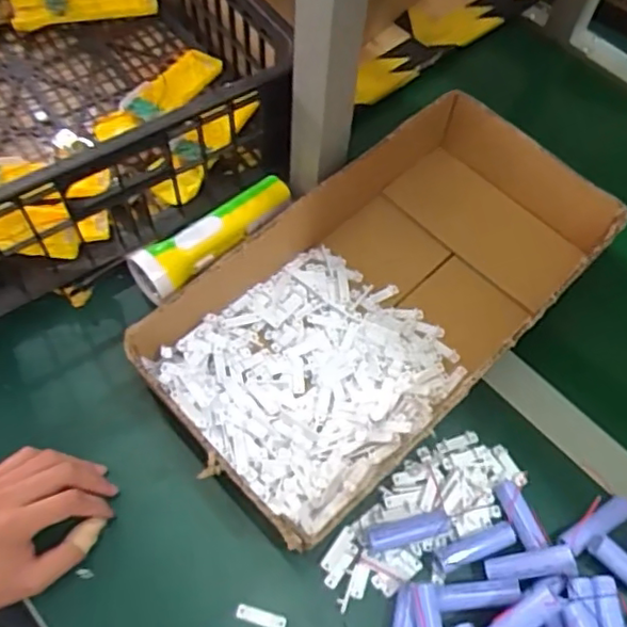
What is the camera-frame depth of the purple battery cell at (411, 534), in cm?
50.9
